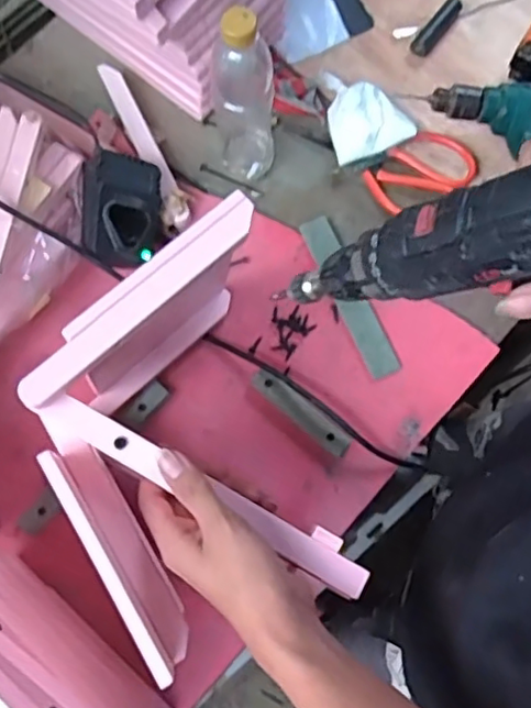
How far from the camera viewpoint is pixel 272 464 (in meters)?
0.62

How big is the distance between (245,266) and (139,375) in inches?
6.05

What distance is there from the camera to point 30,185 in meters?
0.61

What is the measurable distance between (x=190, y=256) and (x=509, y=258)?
21.3cm

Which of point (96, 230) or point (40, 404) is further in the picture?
point (96, 230)

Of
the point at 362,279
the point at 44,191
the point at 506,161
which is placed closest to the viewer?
the point at 362,279

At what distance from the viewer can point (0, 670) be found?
41.3 cm

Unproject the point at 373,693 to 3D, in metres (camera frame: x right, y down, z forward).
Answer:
(0.059, 0.187, 0.366)

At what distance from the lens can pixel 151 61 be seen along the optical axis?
696 millimetres

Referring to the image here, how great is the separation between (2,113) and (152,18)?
6.39 inches

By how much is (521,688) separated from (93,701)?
275 millimetres

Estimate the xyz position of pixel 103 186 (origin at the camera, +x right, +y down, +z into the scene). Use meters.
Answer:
(-0.148, -0.153, 0.622)

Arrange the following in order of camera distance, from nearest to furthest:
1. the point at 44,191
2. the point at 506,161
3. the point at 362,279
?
the point at 362,279, the point at 44,191, the point at 506,161

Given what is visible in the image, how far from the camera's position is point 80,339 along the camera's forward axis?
438mm

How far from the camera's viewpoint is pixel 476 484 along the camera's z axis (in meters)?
0.46

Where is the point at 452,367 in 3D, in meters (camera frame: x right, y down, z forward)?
(0.177, 0.013, 0.638)

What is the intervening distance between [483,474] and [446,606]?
3.61 inches

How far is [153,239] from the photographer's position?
2.166 feet

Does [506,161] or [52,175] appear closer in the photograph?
[52,175]

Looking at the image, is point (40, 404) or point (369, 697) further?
point (40, 404)

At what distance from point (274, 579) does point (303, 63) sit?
560mm

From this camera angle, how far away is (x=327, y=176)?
27.64 inches

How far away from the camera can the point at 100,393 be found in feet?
1.99
